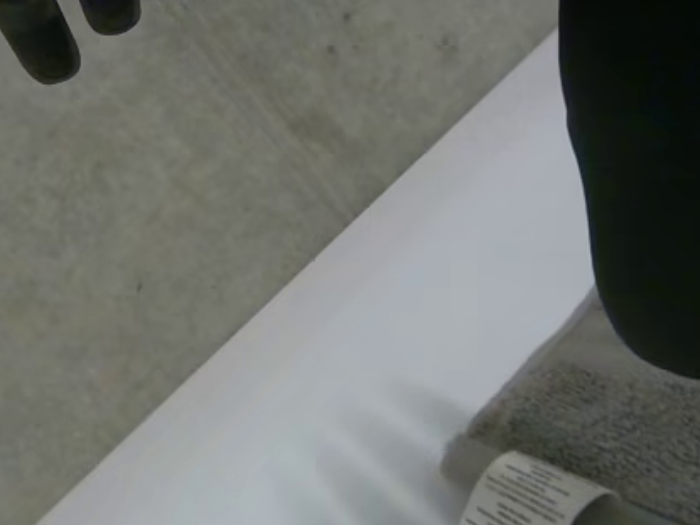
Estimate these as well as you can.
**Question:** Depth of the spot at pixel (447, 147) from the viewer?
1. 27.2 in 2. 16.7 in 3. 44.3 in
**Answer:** 1

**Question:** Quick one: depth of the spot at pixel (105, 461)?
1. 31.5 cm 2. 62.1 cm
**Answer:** 2

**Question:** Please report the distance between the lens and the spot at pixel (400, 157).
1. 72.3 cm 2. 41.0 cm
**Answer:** 1

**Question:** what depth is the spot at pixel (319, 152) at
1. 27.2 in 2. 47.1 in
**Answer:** 1

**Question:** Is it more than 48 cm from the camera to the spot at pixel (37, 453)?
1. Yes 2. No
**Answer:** 1

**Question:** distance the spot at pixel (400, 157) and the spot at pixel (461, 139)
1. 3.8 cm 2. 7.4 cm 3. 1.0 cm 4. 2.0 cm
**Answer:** 2

